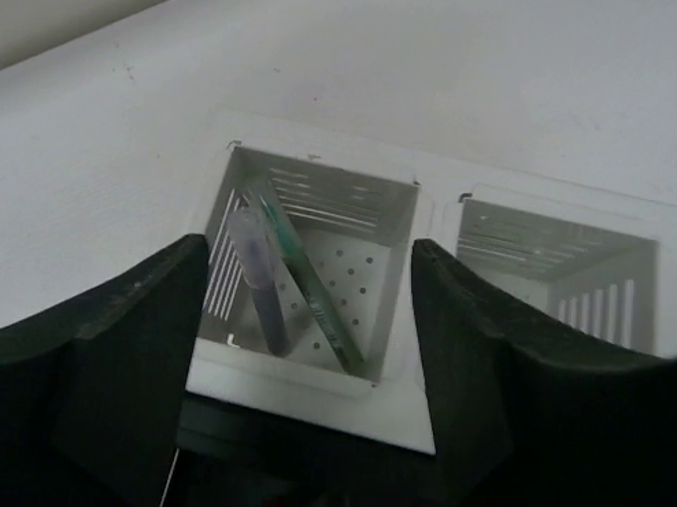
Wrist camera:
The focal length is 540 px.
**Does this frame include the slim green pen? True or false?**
true

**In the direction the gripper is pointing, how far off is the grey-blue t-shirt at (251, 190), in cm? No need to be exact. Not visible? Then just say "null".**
null

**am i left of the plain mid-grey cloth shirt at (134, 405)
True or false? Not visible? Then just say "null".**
null

